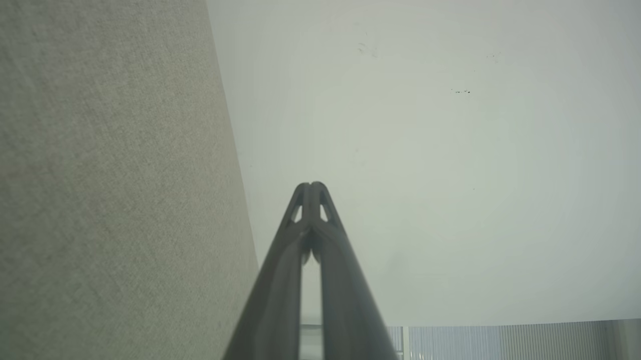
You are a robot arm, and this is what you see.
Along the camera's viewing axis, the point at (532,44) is 41.2 cm out.
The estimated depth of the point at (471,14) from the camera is 39.6 cm.
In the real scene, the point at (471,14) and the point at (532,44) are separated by 12.8 cm, point to point.
